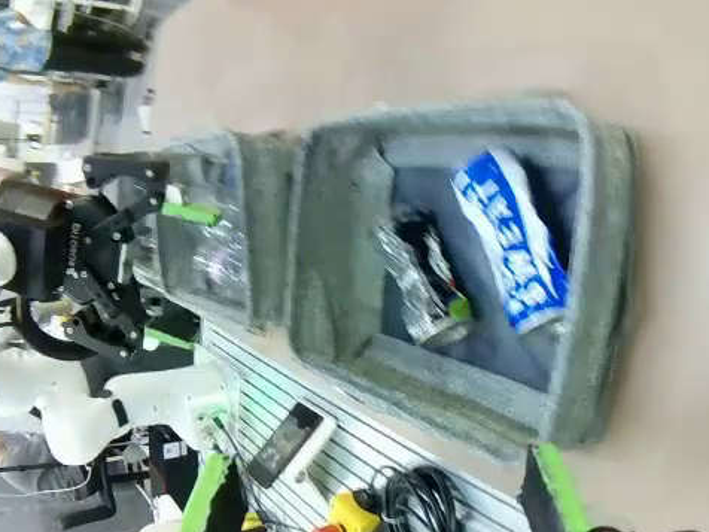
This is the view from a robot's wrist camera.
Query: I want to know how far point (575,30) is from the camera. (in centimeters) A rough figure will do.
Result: about 35 cm
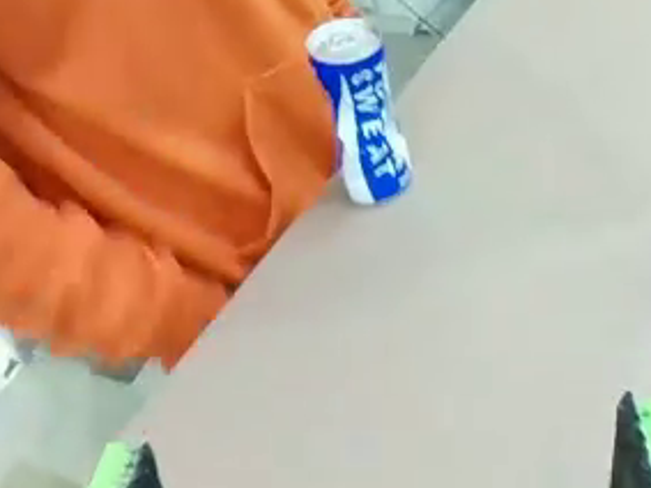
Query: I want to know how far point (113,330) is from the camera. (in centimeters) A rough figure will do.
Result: about 59 cm
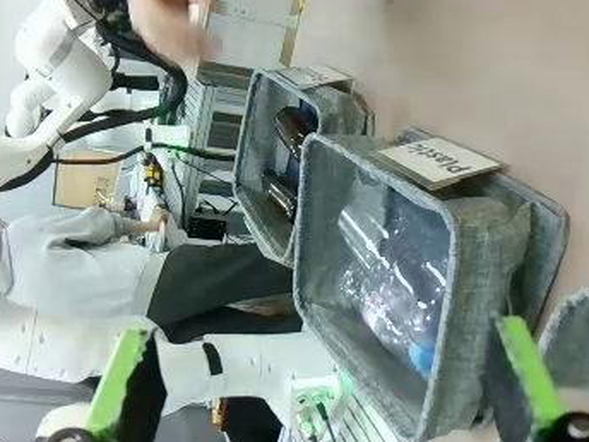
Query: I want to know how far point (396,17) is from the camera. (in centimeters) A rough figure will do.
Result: about 73 cm
